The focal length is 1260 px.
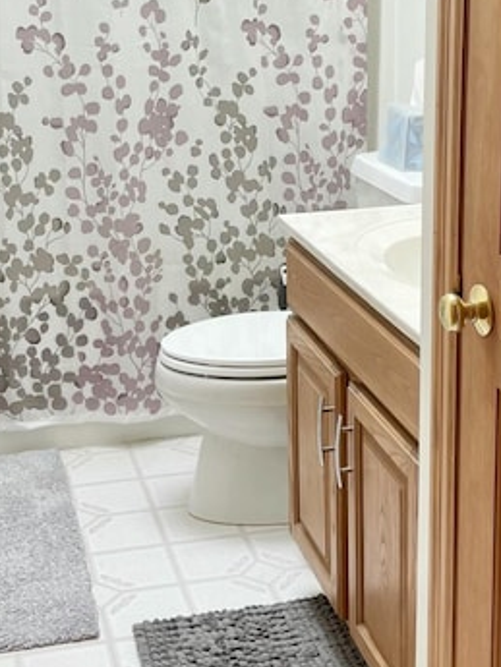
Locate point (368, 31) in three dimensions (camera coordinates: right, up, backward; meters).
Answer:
(0.33, 0.83, -3.42)

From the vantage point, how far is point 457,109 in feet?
5.36

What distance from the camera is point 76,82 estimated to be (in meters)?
3.18

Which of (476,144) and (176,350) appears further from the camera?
(176,350)

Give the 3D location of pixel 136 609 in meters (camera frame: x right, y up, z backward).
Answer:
(-0.25, -0.58, -2.79)

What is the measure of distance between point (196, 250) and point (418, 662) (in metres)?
1.62

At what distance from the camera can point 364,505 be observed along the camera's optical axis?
2.34m

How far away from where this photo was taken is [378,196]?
327 centimetres

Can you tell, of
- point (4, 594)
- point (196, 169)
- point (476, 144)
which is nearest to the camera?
point (476, 144)

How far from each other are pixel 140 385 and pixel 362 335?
4.63 ft

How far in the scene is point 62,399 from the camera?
11.4 feet

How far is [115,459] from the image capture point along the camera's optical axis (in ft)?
11.5

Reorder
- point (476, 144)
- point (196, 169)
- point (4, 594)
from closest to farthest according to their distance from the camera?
point (476, 144), point (4, 594), point (196, 169)

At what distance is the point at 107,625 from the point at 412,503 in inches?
36.5

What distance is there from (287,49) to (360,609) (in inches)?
60.2

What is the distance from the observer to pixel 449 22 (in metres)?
1.63

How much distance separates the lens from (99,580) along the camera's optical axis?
114 inches

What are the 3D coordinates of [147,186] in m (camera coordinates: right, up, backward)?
(-0.27, 0.39, -3.34)

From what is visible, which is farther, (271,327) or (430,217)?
(271,327)

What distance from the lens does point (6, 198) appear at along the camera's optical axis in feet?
10.7

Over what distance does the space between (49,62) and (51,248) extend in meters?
0.49

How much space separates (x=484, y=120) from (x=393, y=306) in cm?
54

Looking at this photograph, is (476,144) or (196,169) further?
(196,169)
